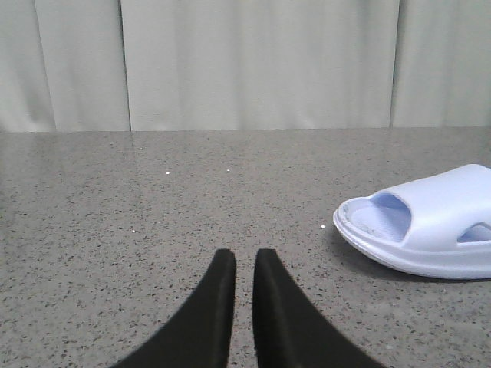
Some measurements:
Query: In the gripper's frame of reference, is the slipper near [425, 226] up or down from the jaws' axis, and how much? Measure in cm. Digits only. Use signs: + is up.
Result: -5.5
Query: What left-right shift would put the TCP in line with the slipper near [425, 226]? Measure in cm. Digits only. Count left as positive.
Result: -12.3
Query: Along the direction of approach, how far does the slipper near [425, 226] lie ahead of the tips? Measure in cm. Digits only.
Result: 12.8
